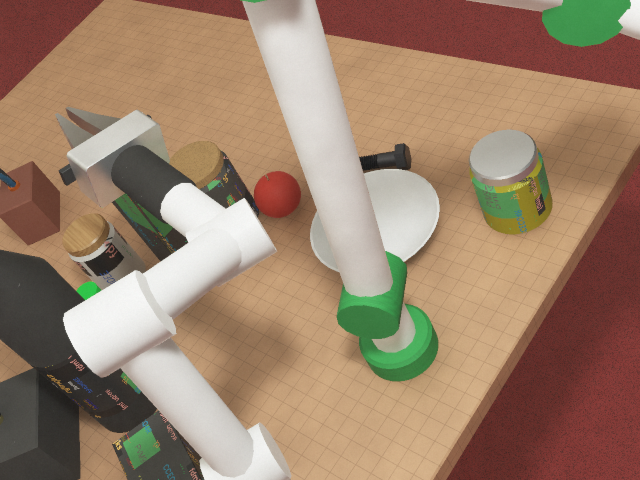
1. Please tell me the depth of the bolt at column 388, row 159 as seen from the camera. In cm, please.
Around 108.1 cm.
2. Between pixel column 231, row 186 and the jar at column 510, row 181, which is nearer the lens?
That would be the jar at column 510, row 181.
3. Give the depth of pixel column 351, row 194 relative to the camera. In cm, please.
I'd estimate 69.5 cm.
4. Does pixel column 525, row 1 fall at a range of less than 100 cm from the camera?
Yes
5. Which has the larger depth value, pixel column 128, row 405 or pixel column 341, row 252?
It would be pixel column 128, row 405.
